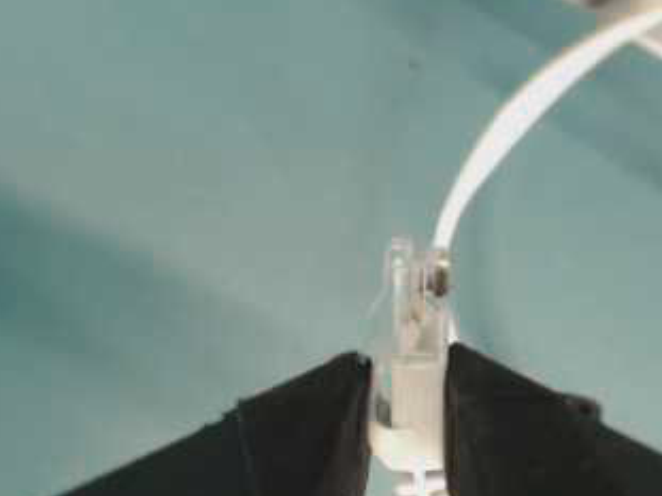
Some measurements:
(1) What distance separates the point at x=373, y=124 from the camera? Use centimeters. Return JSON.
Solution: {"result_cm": 22.1}
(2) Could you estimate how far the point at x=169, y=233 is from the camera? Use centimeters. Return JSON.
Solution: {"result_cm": 23.2}
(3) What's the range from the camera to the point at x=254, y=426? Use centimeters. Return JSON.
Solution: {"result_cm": 11.6}
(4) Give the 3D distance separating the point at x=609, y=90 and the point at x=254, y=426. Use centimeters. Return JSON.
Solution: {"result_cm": 11.8}
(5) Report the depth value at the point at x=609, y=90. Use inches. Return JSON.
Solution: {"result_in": 8.5}
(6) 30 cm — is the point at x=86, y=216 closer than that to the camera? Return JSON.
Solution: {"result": true}
